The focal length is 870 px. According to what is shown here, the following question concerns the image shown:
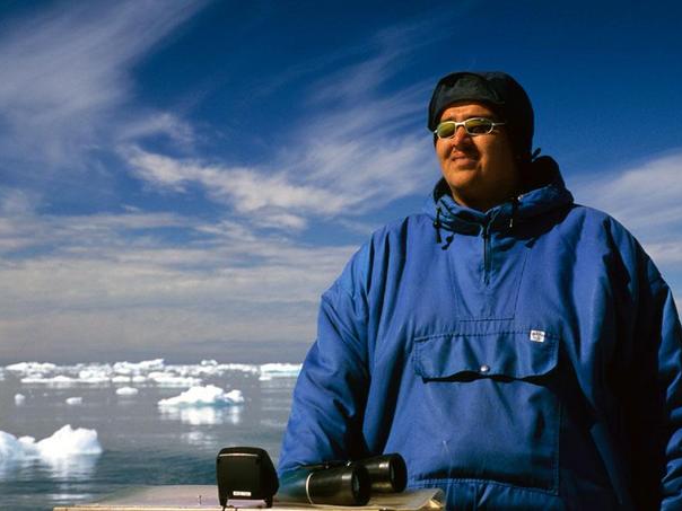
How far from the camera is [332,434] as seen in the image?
183 cm

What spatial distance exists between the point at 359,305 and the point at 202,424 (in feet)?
72.5

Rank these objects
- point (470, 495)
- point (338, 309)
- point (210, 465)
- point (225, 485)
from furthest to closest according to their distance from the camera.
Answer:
1. point (210, 465)
2. point (338, 309)
3. point (470, 495)
4. point (225, 485)

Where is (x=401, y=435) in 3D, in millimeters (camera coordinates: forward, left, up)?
(1794, -124, -371)

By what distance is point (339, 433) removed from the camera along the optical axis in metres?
1.84

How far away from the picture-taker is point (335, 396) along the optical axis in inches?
73.4

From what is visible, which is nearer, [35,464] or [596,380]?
[596,380]

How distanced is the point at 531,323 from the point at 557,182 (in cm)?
36

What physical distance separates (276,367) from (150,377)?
7.25m

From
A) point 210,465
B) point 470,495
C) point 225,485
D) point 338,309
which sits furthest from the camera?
point 210,465

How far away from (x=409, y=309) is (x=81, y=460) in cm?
1684

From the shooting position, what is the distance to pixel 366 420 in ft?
6.12

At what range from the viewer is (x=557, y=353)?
1712 mm

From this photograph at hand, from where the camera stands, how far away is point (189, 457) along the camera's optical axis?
1679cm

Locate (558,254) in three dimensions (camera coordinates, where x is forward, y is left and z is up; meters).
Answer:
(1.84, -0.46, 0.00)

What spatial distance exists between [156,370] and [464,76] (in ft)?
190

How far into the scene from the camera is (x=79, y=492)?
44.8 feet

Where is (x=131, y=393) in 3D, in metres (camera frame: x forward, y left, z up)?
(34.25, 8.21, -5.40)

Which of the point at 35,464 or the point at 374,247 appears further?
the point at 35,464

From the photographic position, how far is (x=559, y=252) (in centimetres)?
184

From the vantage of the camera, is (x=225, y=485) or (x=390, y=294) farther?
(x=390, y=294)

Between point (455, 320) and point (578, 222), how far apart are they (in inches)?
14.3

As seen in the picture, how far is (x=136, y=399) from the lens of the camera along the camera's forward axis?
31.0 meters
